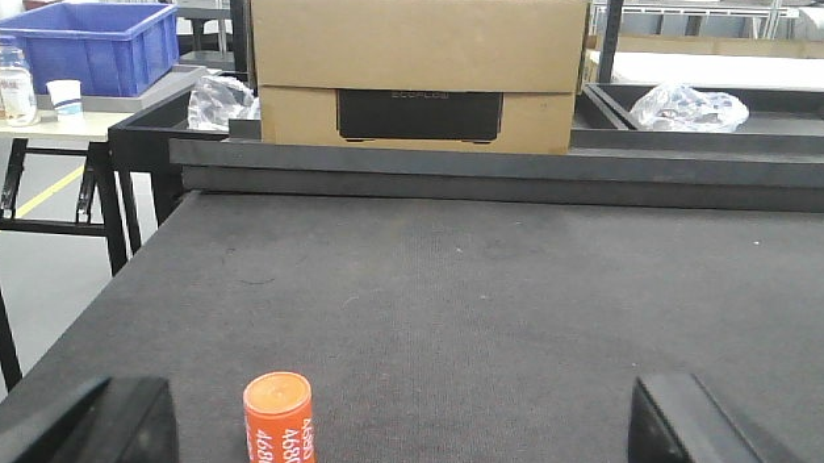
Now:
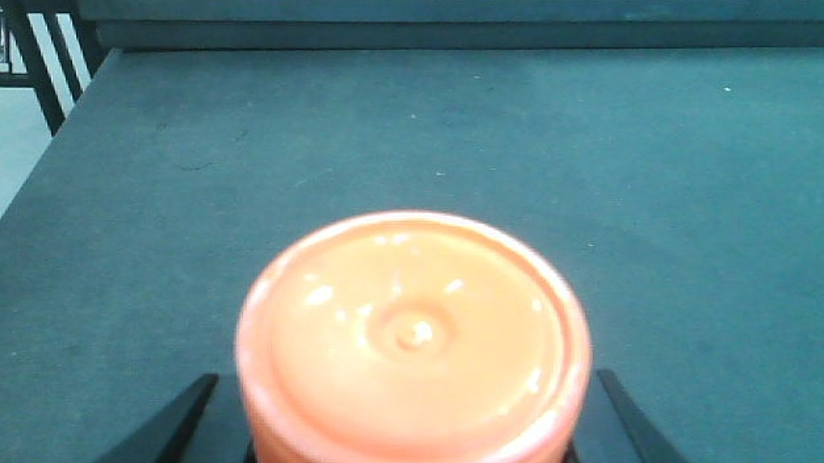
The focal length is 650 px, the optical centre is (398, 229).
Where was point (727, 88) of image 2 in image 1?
[757, 242]
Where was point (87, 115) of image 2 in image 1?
[165, 239]
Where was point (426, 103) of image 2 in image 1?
[471, 241]
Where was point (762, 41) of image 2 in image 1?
[787, 205]
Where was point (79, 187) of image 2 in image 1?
[152, 294]
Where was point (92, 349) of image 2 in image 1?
hidden
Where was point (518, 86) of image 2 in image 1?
[556, 231]
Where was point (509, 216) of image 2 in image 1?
[551, 335]
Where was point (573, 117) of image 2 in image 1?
[610, 258]
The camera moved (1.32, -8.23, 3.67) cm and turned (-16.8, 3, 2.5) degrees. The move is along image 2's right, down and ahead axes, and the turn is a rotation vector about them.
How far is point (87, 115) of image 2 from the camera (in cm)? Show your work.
Match in image 1: (165, 239)
Lens distortion: small
With the camera's turn undone = (165, 239) rotated by (16.8, -3, -2.5) degrees = (112, 54)
Disparity in y = 54 - 115 = -61 px
Pixels from centre = 54 - 229 = -175 px
Depth = (focal length * move down - pixels from centre * move ahead) / disparity = (650 * (-8.23) - (-175) * 3.67) / (-61) = (-5349.5 - (-642.25)) / (-61) = -4707.25 / (-61) = 77.2 cm
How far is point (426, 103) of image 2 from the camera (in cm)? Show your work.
Match in image 1: (471, 241)
Lens distortion: small
With the camera's turn undone = (471, 241) rotated by (16.8, -3, -2.5) degrees = (435, 44)
Disparity in y = 44 - 103 = -59 px
Pixels from centre = 44 - 229 = -185 px
Depth = (focal length * move down - pixels from centre * move ahead) / disparity = (650 * (-8.23) - (-185) * 3.67) / (-59) = (-5349.5 - (-678.95)) / (-59) = -4670.55 / (-59) = 79.2 cm
